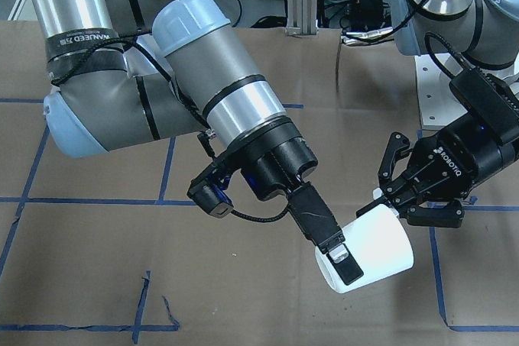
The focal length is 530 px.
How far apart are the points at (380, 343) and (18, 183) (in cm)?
71.1
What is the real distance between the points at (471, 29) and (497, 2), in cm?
5.8
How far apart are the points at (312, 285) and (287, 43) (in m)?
0.583
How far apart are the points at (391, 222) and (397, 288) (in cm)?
36.7
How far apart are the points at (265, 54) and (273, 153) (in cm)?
72.7
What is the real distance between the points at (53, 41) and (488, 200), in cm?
73.3
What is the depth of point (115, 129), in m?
0.604
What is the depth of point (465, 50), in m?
0.988
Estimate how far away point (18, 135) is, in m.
1.024
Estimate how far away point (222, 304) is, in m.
0.866
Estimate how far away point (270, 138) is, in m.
0.524
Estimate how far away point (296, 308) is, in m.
0.867
